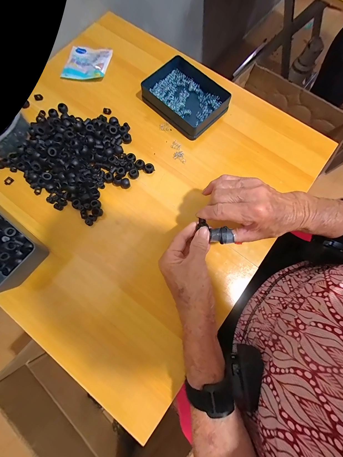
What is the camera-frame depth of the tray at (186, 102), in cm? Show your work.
Edge pixels: (154, 72), (215, 122)
Actual span parallel to the image plane ~ 15.6 cm
Span in pixels = sqrt((215 - 154)**2 + (122 - 72)**2) = 79 px
Focal length ~ 190 px
Distance = focal length * actual span / span in pixels = 190 * 15.6 / 79 = 37.5 cm
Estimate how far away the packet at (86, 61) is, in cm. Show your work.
Edge pixels: (60, 77), (112, 50)
Actual span parallel to the image plane ~ 12.7 cm
Span in pixels = sqrt((112 - 60)**2 + (77 - 50)**2) = 59 px
Distance = focal length * actual span / span in pixels = 190 * 12.7 / 59 = 40.9 cm
